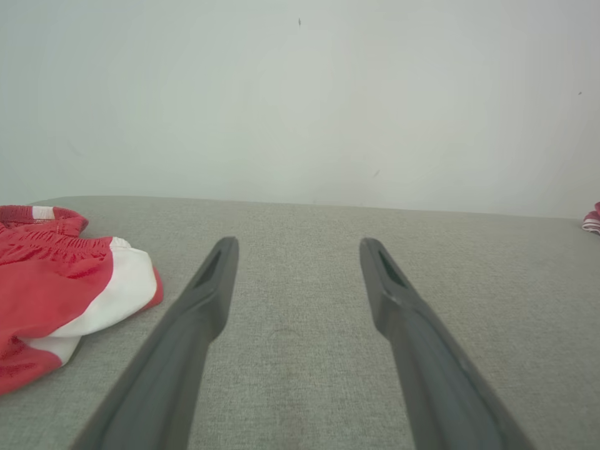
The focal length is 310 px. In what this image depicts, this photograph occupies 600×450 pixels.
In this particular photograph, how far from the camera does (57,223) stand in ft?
0.859

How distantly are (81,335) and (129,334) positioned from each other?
0.033m

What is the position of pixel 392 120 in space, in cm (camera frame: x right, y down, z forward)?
(17.6, -20.0, 59.1)

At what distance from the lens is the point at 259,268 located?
286 millimetres

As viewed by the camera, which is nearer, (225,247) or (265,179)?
(225,247)

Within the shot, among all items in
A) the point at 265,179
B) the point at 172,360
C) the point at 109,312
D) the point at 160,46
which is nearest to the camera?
the point at 172,360

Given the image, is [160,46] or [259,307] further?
[160,46]

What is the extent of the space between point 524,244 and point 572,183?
46.8 centimetres

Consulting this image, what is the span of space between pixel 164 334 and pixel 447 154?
678 mm

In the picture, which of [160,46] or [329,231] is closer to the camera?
[329,231]

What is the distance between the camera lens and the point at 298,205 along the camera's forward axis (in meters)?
0.439

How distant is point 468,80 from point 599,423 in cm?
56.8

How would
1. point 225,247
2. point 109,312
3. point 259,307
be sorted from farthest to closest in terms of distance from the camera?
point 259,307 > point 109,312 > point 225,247

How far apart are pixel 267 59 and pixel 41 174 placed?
0.489 m

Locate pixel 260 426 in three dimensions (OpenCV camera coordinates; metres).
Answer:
(-0.023, 0.118, 0.168)

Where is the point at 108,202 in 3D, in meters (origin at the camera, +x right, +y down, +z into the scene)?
(-0.270, -0.032, 0.412)

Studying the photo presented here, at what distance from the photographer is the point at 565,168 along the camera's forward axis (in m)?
0.678

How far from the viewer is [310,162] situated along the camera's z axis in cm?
60.9

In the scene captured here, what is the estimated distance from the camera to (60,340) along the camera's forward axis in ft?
0.579

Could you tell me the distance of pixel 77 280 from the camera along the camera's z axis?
218 mm

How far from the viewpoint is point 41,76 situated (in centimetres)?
49.1

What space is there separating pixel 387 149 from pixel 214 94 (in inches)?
13.56

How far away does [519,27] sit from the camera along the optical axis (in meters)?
0.543
